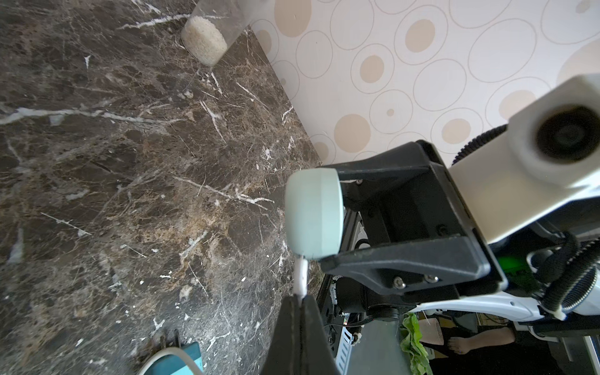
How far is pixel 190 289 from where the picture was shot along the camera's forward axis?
23.2 centimetres

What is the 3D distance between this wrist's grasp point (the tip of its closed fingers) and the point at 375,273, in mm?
64

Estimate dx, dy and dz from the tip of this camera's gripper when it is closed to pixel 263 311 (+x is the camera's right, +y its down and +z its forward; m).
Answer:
(-0.048, 0.115, 0.202)

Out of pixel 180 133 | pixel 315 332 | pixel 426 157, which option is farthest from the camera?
pixel 180 133

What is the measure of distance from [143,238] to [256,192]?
0.575 feet

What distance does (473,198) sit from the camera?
0.439ft

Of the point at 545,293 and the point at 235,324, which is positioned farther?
the point at 235,324

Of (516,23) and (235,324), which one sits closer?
(235,324)

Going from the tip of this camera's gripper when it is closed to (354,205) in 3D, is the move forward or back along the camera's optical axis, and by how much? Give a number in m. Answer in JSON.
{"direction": "forward", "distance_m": 0.073}

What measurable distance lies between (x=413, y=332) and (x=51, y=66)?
92.0cm

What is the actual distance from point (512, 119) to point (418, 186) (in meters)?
0.06

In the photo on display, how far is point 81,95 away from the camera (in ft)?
0.69

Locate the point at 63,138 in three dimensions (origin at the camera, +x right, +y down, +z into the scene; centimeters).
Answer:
(-21.2, -4.1, 19.0)

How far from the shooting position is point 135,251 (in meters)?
0.20

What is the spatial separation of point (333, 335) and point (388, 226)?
1.043ft

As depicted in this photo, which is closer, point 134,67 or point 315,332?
point 315,332

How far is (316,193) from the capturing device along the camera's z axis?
95 mm

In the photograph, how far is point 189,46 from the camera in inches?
13.28

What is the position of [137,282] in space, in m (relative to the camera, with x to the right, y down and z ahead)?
(-0.151, 0.084, 0.198)

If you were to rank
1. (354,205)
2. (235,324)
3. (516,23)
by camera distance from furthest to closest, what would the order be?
(516,23) → (235,324) → (354,205)

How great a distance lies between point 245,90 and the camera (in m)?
0.43

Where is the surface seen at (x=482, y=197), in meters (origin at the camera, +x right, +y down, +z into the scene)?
(0.113, 0.006, 0.128)

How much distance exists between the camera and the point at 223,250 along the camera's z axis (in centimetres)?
27.9

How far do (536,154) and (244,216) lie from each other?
0.996 ft

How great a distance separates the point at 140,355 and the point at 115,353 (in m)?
0.02

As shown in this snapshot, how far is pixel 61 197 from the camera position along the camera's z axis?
6.97 inches

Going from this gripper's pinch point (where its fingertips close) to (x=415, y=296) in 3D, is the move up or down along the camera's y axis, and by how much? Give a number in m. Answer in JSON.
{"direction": "down", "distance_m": 0.022}
